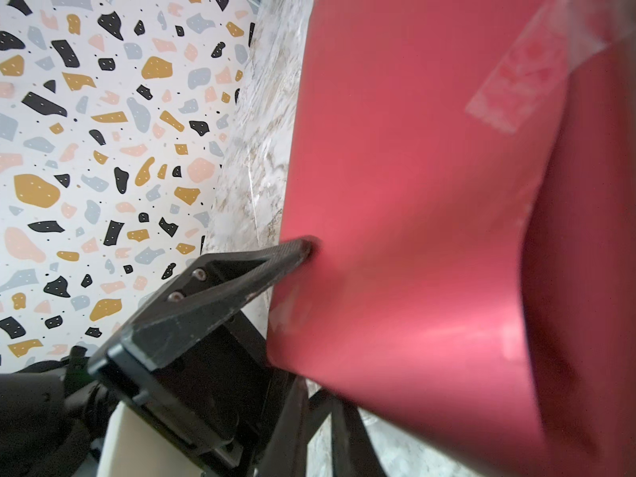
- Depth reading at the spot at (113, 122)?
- 0.547 m
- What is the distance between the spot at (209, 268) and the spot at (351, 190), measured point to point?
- 0.089 m
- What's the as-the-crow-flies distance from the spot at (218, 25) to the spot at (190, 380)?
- 0.730 m
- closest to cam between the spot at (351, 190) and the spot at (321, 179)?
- The spot at (351, 190)
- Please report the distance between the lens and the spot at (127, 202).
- 0.585 m
